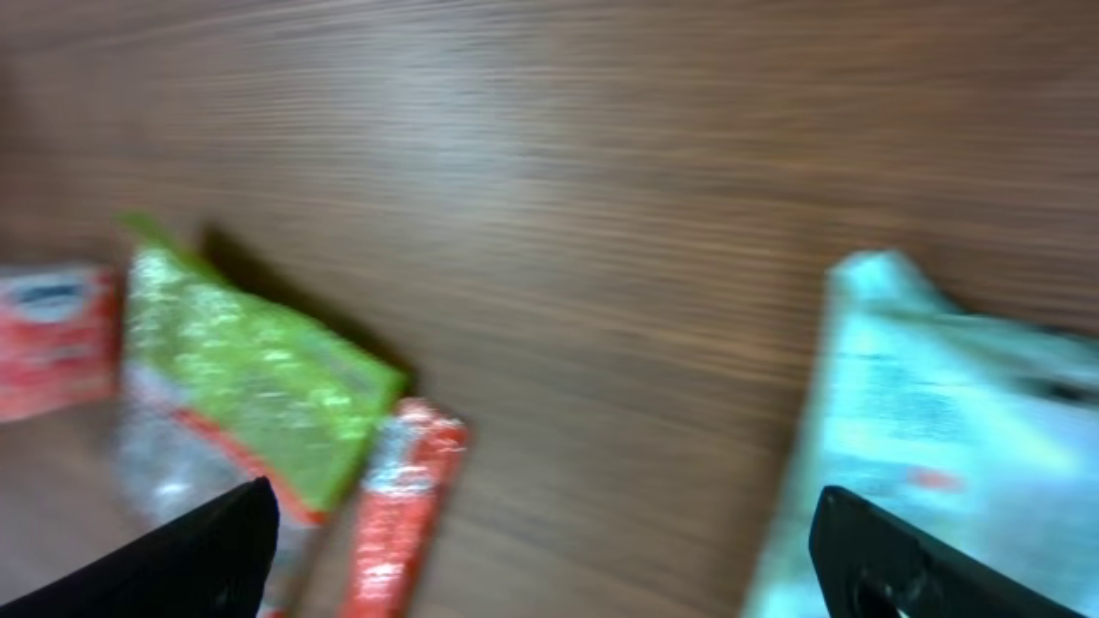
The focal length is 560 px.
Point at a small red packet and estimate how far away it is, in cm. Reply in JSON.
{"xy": [59, 308], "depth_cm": 27.7}
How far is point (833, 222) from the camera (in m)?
0.146
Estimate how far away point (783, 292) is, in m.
0.154
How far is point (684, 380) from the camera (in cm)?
17.1
